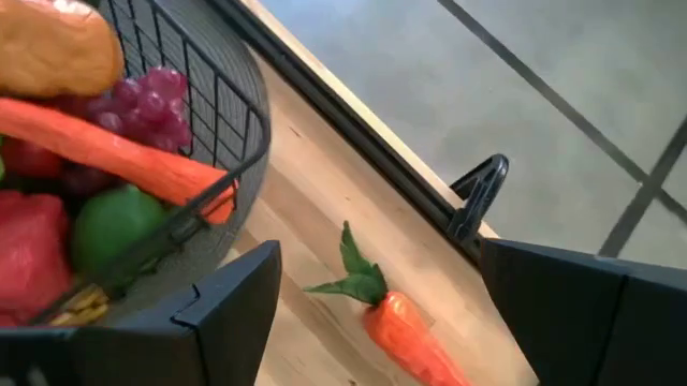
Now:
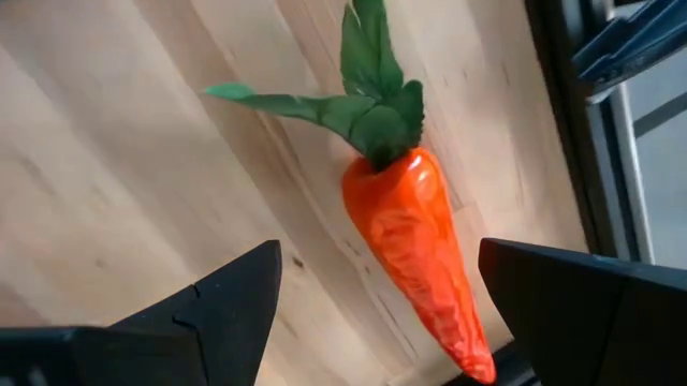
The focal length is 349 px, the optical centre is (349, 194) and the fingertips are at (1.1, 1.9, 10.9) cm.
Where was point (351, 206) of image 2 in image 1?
[370, 330]
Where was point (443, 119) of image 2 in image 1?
[403, 276]
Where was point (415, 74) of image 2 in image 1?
[381, 260]
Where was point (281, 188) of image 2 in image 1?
[332, 336]
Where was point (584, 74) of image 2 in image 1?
[456, 235]
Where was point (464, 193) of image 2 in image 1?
[432, 312]
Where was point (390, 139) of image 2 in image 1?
[374, 291]
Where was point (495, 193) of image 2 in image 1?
[450, 307]
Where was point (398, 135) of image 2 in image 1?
[377, 288]
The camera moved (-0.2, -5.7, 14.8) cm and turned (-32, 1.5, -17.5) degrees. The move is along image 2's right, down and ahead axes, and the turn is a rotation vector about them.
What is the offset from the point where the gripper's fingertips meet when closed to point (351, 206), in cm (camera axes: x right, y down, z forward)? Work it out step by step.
Match in image 1: (370, 330)
Lens distortion: small
Without the rotation = (370, 330) rotated by (32, -1.5, 17.5) degrees = (350, 130)
Disparity in y = 130 - 206 = -76 px
Pixels from centre = 130 - 194 = -64 px
Depth = (focal length * move down - pixels from centre * move ahead) / disparity = (349 * (-5.7) - (-64) * 14.8) / (-76) = (-1989.3 - (-947.2)) / (-76) = -1042.1 / (-76) = 13.7 cm
Right of the camera = (x - centre x) * depth / focal length = (351 - 349) * 13.7 / 349 = 0.1 cm
Down from the camera = (y - centre y) * depth / focal length = (206 - 194) * 13.7 / 349 = 0.5 cm
From the fingertips = (right, down, depth) - fingertips = (0.1, 0.5, 13.7) - (1.1, 1.9, 10.9) = (-1.0, -1.4, 2.8) cm
Between the fingers? no
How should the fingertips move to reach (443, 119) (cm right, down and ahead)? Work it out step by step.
Match in image 1: (403, 276)
Lens distortion: small
Without the rotation = (403, 276) rotated by (32, -1.5, 17.5) degrees = (397, 90)
Disparity in x = 397 - 443 = -46 px
Pixels from centre = 397 - 349 = 48 px
Depth = (focal length * move right - pixels from centre * move ahead) / disparity = (349 * (-0.2) - 48 * 14.8) / (-46) = (-69.8 - 710.4) / (-46) = -780.2 / (-46) = 17.0 cm
Right of the camera = (x - centre x) * depth / focal length = (443 - 349) * 17.0 / 349 = 4.6 cm
Down from the camera = (y - centre y) * depth / focal length = (119 - 194) * 17.0 / 349 = -3.7 cm
From the fingertips = (right, down, depth) - fingertips = (4.6, -3.7, 17.0) - (1.1, 1.9, 10.9) = (3.5, -5.6, 6.1) cm
Between the fingers? no
